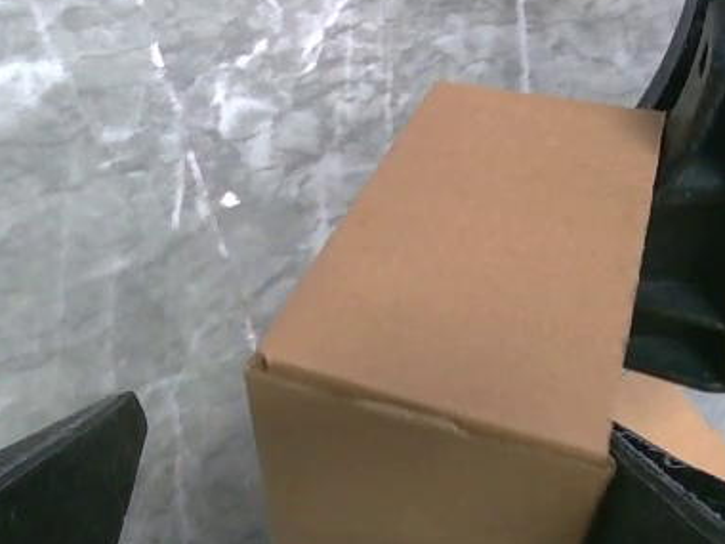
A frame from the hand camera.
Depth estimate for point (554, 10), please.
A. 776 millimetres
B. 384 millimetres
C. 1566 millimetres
B
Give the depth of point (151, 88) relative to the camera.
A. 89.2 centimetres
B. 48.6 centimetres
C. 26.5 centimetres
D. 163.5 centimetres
C
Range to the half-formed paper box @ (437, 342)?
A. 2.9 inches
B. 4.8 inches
B
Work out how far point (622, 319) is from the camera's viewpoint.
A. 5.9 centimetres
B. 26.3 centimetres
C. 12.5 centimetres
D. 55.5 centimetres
C
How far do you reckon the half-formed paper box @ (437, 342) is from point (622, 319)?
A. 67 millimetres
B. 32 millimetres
B
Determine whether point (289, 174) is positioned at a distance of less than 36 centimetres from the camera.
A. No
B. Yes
B
